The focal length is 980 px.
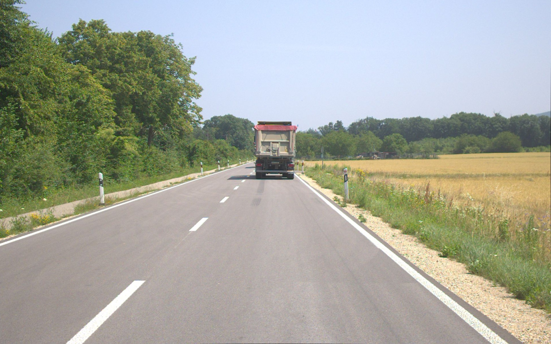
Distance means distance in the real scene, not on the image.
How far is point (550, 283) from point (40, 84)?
3632 centimetres

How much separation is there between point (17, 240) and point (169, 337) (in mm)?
11601

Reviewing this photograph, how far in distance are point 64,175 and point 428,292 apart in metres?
36.7

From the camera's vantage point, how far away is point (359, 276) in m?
12.5

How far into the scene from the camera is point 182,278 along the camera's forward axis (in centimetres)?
1227

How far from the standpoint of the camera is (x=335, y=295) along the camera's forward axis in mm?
10920

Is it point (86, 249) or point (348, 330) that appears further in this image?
point (86, 249)

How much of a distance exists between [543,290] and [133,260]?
611 centimetres

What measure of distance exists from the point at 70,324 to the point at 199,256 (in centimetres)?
588

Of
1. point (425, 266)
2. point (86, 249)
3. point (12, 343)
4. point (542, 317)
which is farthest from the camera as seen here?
point (86, 249)

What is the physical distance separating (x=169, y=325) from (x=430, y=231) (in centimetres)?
1063

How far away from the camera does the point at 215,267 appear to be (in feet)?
44.1

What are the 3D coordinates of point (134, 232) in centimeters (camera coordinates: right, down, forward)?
(-280, 128, 1979)

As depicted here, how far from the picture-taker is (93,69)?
238 ft

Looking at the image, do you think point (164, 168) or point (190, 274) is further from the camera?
point (164, 168)

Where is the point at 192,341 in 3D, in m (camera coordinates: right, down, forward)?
(-0.67, 1.42, 8.10)

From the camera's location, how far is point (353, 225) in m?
21.8

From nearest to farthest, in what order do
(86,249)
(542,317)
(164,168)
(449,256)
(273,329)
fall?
(273,329)
(542,317)
(449,256)
(86,249)
(164,168)

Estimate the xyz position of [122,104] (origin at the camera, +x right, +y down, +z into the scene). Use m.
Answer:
(-11.64, -4.92, 75.84)

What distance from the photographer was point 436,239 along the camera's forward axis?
18362 millimetres

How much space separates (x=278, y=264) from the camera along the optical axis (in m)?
14.0

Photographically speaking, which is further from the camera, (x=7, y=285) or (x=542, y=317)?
(x=7, y=285)

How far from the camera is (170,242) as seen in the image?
55.8ft
